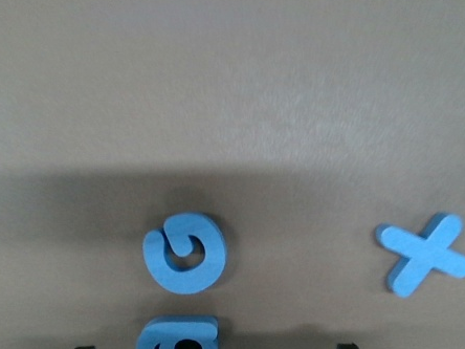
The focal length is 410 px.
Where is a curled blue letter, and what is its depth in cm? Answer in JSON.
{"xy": [177, 344], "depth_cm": 16.5}
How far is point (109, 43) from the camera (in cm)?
15.5
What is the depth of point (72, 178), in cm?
16.0
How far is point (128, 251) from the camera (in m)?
0.16
